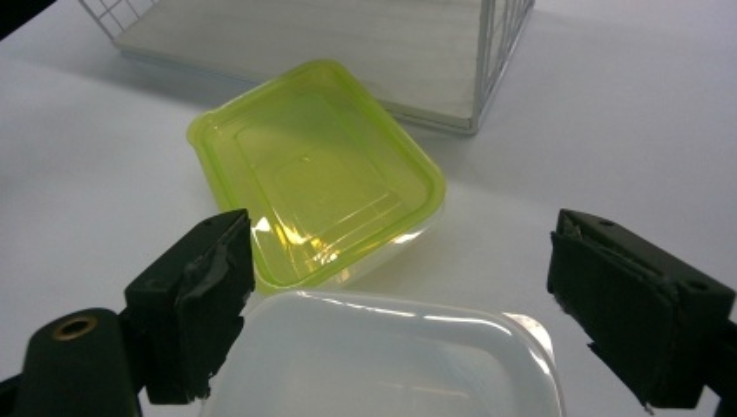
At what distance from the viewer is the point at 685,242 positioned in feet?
0.679

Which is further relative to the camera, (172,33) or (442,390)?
(172,33)

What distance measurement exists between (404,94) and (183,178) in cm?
18.4

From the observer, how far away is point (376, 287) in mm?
224

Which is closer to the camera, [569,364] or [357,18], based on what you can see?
[569,364]

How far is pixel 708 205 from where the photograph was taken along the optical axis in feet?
0.707

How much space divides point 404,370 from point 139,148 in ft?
0.936

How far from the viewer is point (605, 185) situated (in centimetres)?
23.2

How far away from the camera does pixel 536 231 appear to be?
0.225m

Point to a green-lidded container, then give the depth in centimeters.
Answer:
[317, 171], 21.6 centimeters

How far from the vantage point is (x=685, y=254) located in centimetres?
20.4

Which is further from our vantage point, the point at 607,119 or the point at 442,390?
the point at 607,119

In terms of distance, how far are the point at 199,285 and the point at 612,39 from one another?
0.346 meters

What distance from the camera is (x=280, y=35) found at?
348mm

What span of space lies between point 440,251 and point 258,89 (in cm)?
16.3

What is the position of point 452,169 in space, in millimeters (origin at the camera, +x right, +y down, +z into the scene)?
(58, -26, 257)

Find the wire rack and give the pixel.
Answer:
(418, 52)

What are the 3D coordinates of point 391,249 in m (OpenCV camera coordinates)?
(0.015, 0.025, 0.233)

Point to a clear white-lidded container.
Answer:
(381, 360)

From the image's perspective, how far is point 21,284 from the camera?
26.9cm
